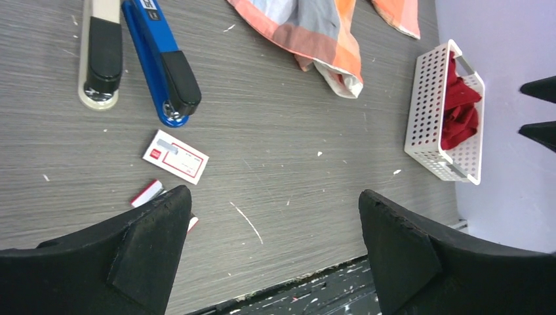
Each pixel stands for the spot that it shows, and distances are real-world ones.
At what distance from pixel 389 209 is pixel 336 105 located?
434mm

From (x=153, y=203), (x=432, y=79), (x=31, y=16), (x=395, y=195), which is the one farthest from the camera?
(x=432, y=79)

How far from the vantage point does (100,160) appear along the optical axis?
11.70 inches

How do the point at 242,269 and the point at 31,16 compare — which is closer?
the point at 31,16

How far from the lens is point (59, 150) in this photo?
0.277m

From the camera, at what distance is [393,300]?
104 millimetres

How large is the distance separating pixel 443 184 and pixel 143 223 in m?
0.806

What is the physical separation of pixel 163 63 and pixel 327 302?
0.425m

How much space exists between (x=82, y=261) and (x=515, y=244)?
36.75 inches

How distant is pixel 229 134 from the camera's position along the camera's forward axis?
15.29 inches

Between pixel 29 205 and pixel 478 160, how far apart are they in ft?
2.754

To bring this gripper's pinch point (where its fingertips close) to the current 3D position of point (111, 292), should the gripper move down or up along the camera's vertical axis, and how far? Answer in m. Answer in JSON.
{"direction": "down", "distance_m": 0.019}

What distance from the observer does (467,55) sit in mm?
775

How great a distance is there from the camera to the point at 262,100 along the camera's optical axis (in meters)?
0.426

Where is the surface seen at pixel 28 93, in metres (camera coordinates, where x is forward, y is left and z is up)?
(0.268, 0.238, 0.063)

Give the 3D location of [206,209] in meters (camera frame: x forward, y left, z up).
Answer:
(0.361, 0.090, -0.063)

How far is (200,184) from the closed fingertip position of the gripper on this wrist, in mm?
231

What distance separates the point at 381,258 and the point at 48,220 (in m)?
0.304

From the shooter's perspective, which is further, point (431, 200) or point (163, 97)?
point (431, 200)

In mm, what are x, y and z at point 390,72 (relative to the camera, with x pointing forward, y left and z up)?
(637, -254, 196)

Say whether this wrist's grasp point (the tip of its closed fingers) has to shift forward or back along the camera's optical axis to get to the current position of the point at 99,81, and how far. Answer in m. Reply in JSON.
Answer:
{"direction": "forward", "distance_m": 0.099}

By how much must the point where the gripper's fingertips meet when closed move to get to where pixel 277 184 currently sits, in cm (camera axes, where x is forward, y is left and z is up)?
(27.8, -0.2, -2.0)

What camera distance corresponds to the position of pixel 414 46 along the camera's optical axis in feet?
2.342

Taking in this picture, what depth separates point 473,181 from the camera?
0.647m

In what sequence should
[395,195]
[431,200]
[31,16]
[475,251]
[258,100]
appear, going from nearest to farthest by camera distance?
[475,251] < [31,16] < [258,100] < [395,195] < [431,200]

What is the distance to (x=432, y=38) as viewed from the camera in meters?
0.777

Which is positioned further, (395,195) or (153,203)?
(395,195)
